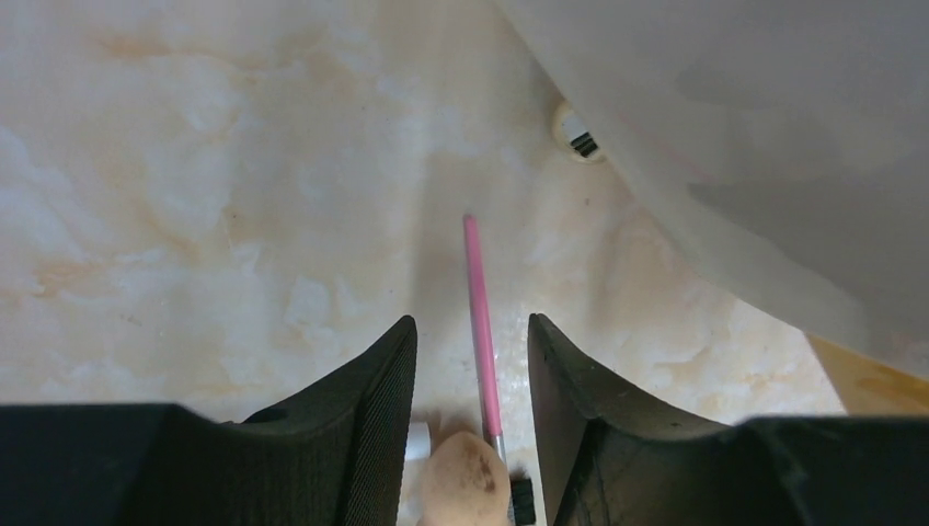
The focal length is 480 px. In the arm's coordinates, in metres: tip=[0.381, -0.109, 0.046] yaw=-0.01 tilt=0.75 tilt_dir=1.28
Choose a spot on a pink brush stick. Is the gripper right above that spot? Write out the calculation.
Pink brush stick: at (478, 319)
Spot straight below the gripper: (453, 304)
Error right in the picture ≈ 0.009 m
Error up in the picture ≈ -0.006 m
Picture right, in the arm's axes = (cos(yaw), sin(yaw)) = (cos(-0.01), sin(-0.01)) = (1.000, -0.010)
Picture up, in the arm's axes = (-sin(yaw), cos(yaw)) = (0.010, 1.000)
Move = error right × picture right + error up × picture up = 0.009 × (1.000, -0.010) + (-0.006) × (0.010, 1.000) = (0.009, -0.006) m
New position = tip + move = (0.381, -0.109) + (0.009, -0.006) = (0.390, -0.115) m
Distance to move = √(0.009² + (-0.006)²) = 0.011 m
Lined up (within 0.02 m)? 0.011 < 0.02, so yes
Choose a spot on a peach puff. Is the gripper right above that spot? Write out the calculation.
Peach puff: at (466, 483)
Spot straight below the gripper: (453, 304)
Error right in the picture ≈ -0.001 m
Error up in the picture ≈ -0.057 m
Picture right, in the arm's axes = (cos(yaw), sin(yaw)) = (cos(-0.01), sin(-0.01)) = (1.000, -0.010)
Picture up, in the arm's axes = (-sin(yaw), cos(yaw)) = (0.010, 1.000)
Move = error right × picture right + error up × picture up = -0.001 × (1.000, -0.010) + (-0.057) × (0.010, 1.000) = (-0.002, -0.057) m
New position = tip + move = (0.381, -0.109) + (-0.002, -0.057) = (0.379, -0.166) m
Distance to move = √((-0.002)² + (-0.057)²) = 0.057 m
Lined up (within 0.02 m)? 0.057 ≥ 0.02, so no
